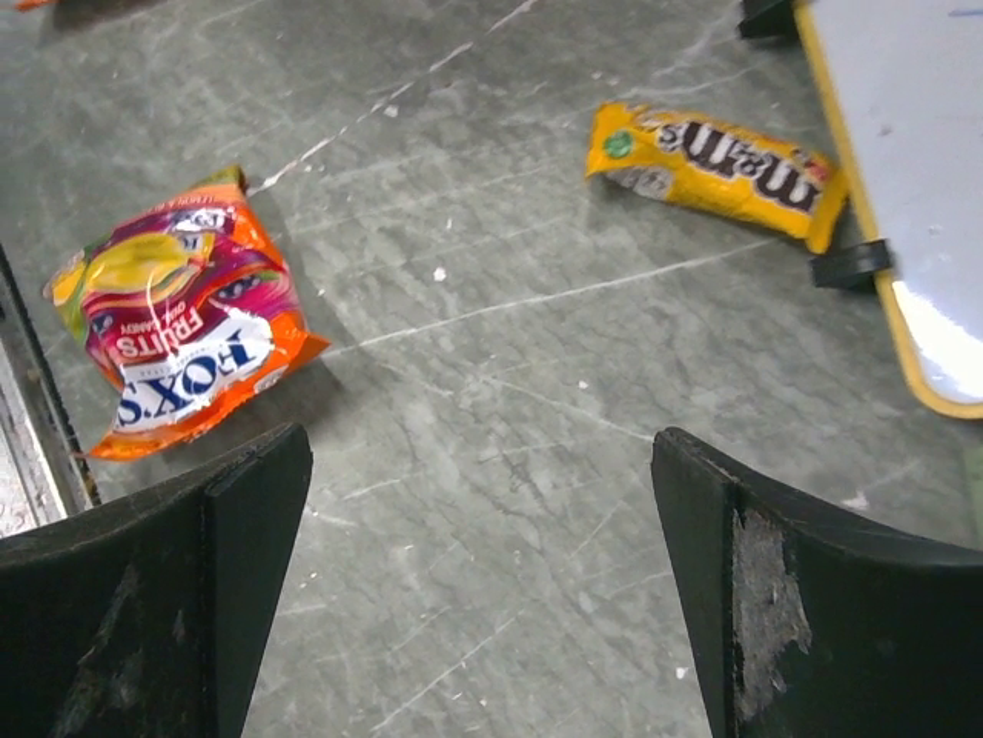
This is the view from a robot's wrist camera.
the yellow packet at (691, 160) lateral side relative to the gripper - Right
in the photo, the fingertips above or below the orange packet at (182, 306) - Below
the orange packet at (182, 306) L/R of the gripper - Left
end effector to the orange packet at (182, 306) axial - 135 mm
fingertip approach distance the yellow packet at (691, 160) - 172 mm
